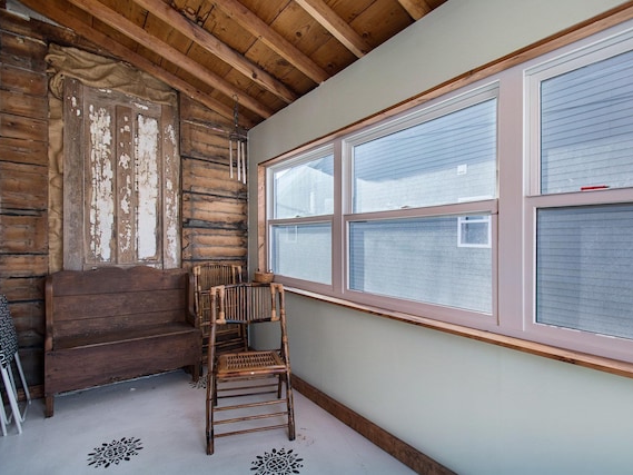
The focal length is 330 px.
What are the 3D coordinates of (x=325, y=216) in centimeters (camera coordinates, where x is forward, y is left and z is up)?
(266, -8, 17)

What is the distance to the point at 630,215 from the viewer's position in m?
1.18

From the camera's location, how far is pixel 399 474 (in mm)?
1771

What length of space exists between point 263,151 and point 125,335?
201 cm

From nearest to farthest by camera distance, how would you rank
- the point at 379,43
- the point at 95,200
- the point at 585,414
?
the point at 585,414, the point at 379,43, the point at 95,200

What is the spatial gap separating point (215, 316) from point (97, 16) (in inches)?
88.4

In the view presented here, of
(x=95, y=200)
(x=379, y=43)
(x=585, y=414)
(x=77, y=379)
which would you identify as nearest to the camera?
(x=585, y=414)

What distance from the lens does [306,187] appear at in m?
2.95

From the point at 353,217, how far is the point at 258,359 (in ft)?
3.81

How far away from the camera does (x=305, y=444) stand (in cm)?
206

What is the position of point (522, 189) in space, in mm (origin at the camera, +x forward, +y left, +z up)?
(1427, -899, 209)

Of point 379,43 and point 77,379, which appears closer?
point 379,43

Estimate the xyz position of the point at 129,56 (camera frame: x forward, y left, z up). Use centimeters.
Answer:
(290, 159, 155)

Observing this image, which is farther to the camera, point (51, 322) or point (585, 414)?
point (51, 322)

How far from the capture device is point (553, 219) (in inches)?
53.9

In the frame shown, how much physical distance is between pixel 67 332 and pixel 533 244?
3.28 m

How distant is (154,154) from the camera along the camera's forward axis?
3.17 m

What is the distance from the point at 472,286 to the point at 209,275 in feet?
8.43

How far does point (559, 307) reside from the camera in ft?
4.43

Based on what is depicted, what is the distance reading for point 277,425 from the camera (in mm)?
2254

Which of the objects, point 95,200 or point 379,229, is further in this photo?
point 95,200

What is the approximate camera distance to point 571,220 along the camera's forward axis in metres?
1.32

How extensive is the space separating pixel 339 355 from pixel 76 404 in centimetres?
204
